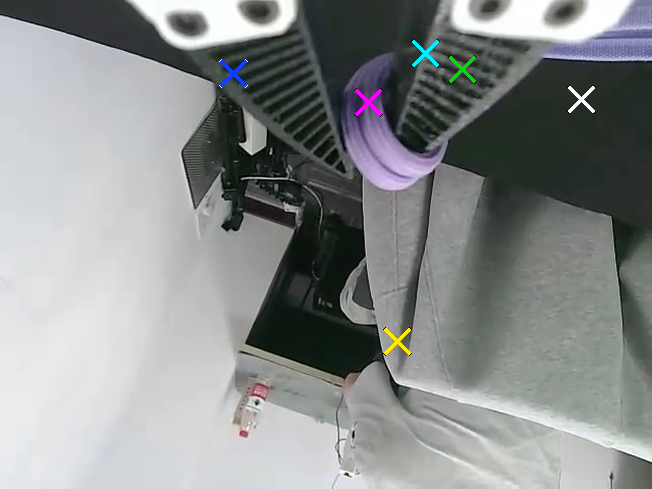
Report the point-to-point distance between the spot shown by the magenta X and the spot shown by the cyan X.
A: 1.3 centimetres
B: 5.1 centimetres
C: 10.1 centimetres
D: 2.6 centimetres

D

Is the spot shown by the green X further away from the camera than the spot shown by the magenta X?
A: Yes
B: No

B

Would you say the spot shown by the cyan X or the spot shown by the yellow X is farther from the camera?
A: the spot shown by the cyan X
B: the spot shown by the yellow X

B

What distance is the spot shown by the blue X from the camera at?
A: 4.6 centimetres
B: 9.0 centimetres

B

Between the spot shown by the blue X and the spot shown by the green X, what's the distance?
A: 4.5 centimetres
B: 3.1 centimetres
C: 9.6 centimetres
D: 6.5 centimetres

A

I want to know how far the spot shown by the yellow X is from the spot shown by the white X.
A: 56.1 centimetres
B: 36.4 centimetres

B

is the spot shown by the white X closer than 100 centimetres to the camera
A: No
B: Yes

B

